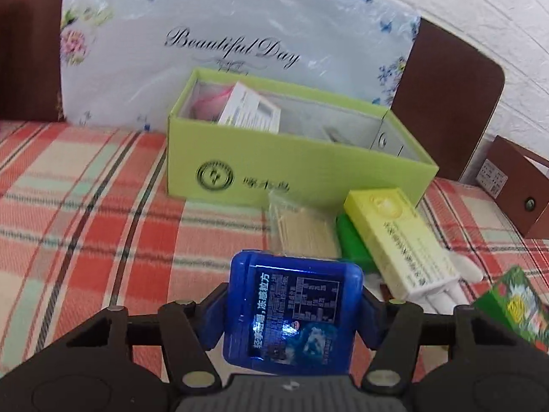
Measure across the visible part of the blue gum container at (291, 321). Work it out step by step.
True span ≈ 5.2 cm
Opposite edges: (226, 307), (357, 324)
Span in the image = √((357 − 226)² + (324 − 307)²) = 132 px
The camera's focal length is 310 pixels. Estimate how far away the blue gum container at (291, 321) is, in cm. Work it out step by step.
Depth = focal length × true span ÷ span in the image = 310 × 5.2 ÷ 132 = 12.2 cm
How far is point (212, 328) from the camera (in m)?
0.112
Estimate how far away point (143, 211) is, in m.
0.271
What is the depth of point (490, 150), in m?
0.516
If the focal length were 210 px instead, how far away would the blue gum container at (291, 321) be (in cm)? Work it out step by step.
Depth = focal length × true span ÷ span in the image = 210 × 5.2 ÷ 132 = 8.3 cm
